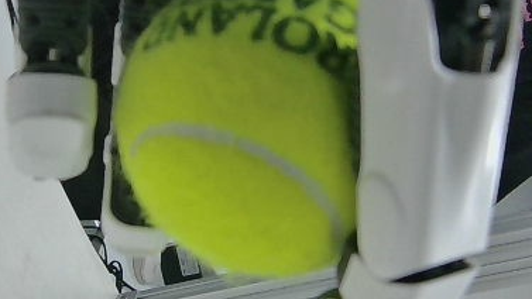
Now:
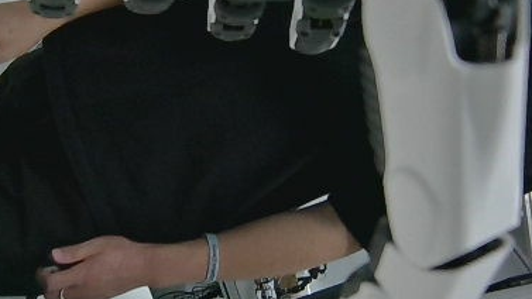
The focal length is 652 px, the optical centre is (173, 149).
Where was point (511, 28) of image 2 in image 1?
on the gripper
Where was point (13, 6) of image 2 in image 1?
out of view
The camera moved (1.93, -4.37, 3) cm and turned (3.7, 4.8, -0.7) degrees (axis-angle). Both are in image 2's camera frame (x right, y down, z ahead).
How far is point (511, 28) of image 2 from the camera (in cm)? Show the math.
In image 1: it moves with the camera, so can't triangulate
Depth by eye: about 8.1 cm
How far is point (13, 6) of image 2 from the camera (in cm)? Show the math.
In image 1: out of view, so can't triangulate
Depth by eye: about 84.5 cm
